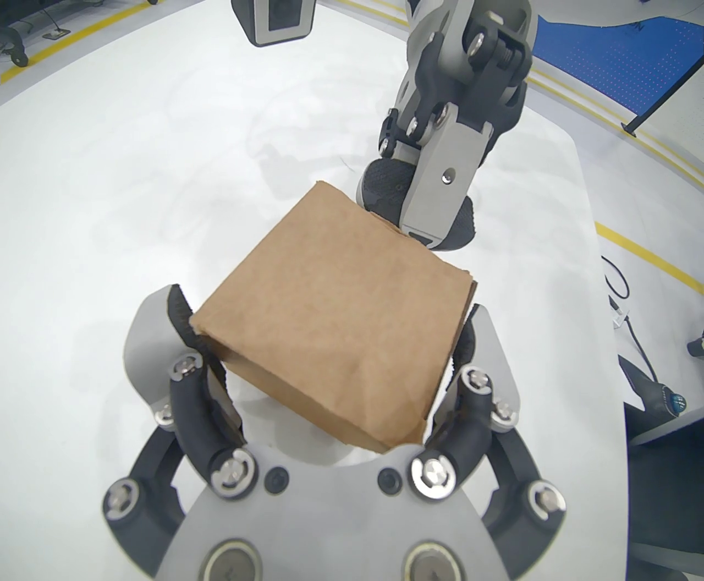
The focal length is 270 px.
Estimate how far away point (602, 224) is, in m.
1.43
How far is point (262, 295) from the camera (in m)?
0.09
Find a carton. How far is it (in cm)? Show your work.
Location: (342, 309)
Edge pixels: (247, 256), (440, 380)
Size in the image = sqrt((440 - 247)^2 + (380 - 256)^2) = 229 px
Actual size ≈ 8.1 cm
Distance = focal length * actual size / size in the image = 270 * 8.1 / 229 = 9.6 cm
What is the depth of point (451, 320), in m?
0.10
